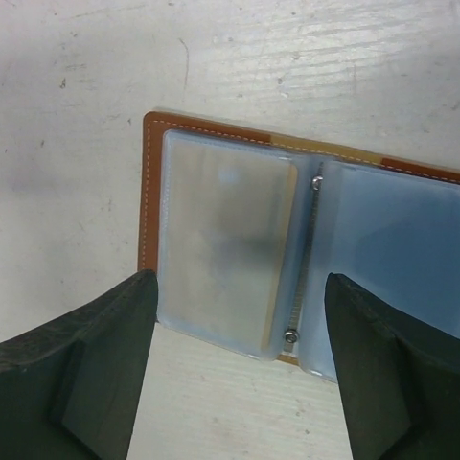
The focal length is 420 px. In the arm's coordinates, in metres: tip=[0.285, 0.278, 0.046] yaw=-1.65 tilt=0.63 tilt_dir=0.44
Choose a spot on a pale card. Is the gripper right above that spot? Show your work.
Pale card: pixel (226, 244)
Spot straight below the gripper: (262, 253)
Error right in the image ~ -0.016 m
Error up in the image ~ 0.002 m
Image right, in the arm's axes = (cos(yaw), sin(yaw)) = (cos(-1.65), sin(-1.65)) = (-0.079, -0.997)
Image up, in the arm's axes = (-sin(yaw), cos(yaw)) = (0.997, -0.079)
Move = error right * image right + error up * image up = -0.016 * (-0.079, -0.997) + 0.002 * (0.997, -0.079) = (0.003, 0.016) m
Goal = tip + move = (0.285, 0.278) + (0.003, 0.016) = (0.288, 0.294) m
Distance to move = sqrt(0.003**2 + 0.016**2) = 0.016 m
Lined up (within 0.02 m)? 0.016 < 0.02, so yes
